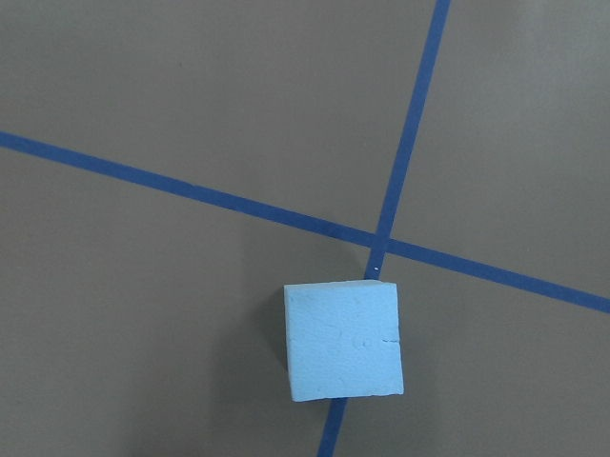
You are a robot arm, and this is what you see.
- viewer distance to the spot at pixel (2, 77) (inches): 11.5
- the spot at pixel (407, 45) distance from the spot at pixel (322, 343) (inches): 8.4
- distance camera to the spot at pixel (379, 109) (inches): 12.0
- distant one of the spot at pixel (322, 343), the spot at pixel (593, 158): spot at pixel (593, 158)
